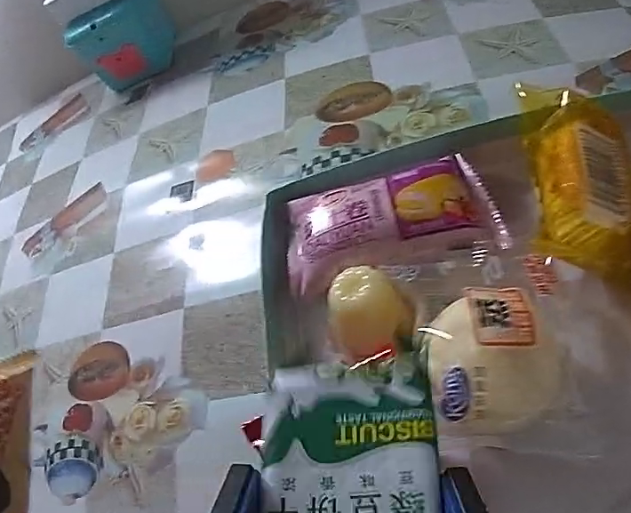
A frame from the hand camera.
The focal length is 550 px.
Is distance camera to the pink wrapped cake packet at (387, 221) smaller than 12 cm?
No
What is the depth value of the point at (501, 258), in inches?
I'd estimate 9.0 in.
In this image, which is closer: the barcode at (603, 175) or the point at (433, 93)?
That would be the barcode at (603, 175).
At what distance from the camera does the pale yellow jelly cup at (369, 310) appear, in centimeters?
I'd estimate 23.8 cm.
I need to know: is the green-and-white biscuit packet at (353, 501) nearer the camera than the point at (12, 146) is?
Yes
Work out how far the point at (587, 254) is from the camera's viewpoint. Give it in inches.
Looks like 8.4 in.
